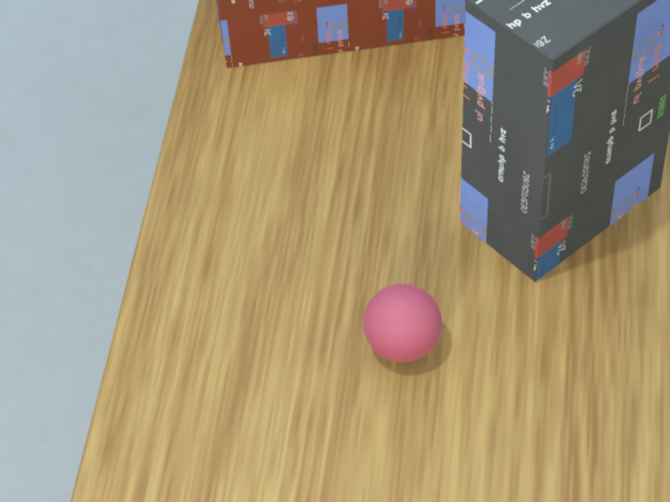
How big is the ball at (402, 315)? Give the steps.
Actual size ≈ 3.9 cm
Edges: (402, 284), (402, 361)
Size in pixels = 361 - 284 = 77 px
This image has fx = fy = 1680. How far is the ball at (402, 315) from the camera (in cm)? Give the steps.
Depth = focal length * actual size / size in pixels = 1680 * 3.9 / 77 = 85.1 cm
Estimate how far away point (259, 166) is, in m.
0.95
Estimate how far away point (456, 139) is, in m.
0.96
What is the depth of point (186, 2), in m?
2.03
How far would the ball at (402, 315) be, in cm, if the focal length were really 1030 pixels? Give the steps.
Depth = focal length * actual size / size in pixels = 1030 * 3.9 / 77 = 52.2 cm
